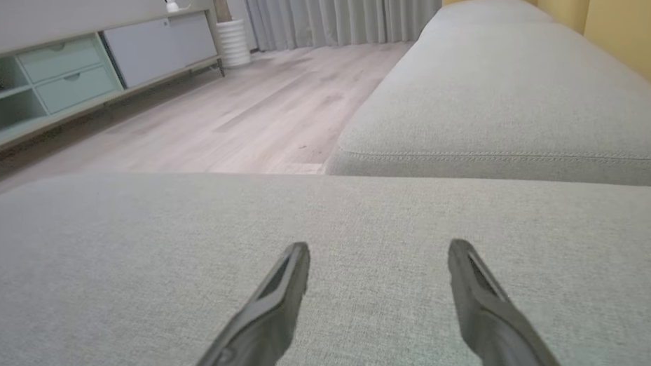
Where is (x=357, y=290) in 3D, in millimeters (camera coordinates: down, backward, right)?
(64, -201, 19)

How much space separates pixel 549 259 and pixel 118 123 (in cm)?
252.9

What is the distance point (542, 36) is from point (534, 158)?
2.239ft

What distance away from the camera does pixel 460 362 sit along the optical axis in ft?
0.48

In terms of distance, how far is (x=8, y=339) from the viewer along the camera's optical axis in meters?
0.23

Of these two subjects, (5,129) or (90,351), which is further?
(5,129)

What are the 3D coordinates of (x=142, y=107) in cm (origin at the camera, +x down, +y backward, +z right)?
(-48.8, -252.7, -119.9)

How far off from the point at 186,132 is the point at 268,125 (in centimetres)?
44.1

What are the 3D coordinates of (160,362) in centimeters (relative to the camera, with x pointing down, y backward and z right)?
(9.6, -18.5, -8.7)

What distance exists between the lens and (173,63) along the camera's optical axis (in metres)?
2.58

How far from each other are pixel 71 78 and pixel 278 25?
2.27 metres

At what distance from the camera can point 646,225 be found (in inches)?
8.28

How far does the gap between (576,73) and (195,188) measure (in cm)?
63.8

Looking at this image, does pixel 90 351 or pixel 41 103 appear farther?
pixel 41 103

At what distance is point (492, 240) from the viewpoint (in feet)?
0.72

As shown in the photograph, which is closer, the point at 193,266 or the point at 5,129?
the point at 193,266

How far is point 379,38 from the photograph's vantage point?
351.6 cm

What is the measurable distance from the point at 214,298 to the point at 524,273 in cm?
19.1

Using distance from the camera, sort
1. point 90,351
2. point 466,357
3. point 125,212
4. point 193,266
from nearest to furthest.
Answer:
point 466,357 → point 90,351 → point 193,266 → point 125,212

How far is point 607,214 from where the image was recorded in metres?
0.23

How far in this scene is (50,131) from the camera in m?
2.38

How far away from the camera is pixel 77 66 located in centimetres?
202.5

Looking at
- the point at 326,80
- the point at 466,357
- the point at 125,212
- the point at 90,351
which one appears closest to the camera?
the point at 466,357
